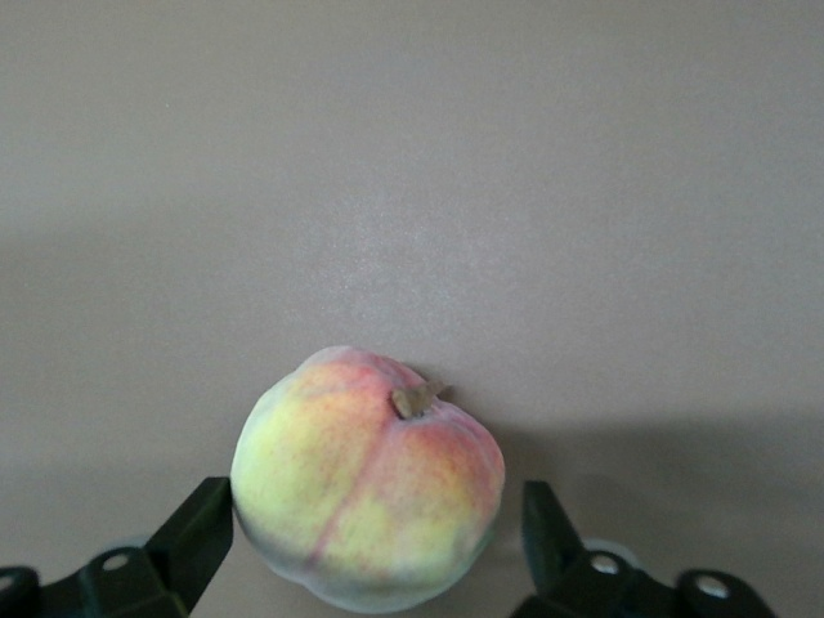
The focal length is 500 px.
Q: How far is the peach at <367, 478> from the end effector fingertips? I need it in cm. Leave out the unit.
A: 4.1
